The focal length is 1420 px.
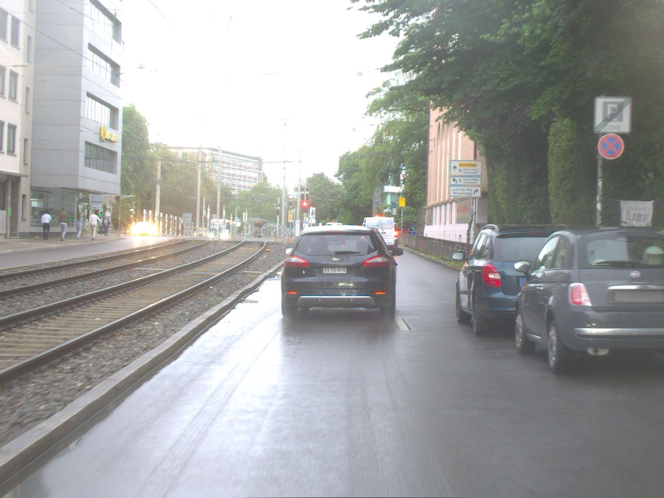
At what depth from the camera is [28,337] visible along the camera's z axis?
59.9 feet

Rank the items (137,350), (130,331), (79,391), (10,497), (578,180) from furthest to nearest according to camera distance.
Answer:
(578,180)
(130,331)
(137,350)
(79,391)
(10,497)

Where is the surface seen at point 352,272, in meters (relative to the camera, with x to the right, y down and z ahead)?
(0.31, 0.35, 21.47)

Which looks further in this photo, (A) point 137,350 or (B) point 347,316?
(B) point 347,316

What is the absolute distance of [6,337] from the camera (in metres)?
17.8

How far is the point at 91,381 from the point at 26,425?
9.43 feet

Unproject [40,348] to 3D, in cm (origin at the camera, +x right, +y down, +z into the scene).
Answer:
(-343, 116, 1677)

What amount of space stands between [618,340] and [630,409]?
2458mm

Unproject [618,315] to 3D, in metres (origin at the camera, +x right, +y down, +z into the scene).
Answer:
(2.83, 0.65, 14.00)

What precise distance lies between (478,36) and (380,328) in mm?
13952

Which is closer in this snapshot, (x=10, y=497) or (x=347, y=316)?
(x=10, y=497)

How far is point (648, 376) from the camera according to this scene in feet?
46.1

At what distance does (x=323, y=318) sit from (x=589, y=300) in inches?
322

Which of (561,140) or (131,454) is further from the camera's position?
(561,140)

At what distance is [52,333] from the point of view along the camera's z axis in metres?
18.5

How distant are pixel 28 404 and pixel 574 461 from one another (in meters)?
4.65

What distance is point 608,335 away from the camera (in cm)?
1394

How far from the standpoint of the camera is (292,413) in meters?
11.4

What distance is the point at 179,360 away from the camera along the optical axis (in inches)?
619

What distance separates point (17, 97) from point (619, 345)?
68327 mm

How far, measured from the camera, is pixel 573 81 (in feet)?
100

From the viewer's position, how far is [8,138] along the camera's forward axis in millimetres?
76808

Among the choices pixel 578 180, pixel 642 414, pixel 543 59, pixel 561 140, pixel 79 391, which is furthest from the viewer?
pixel 561 140
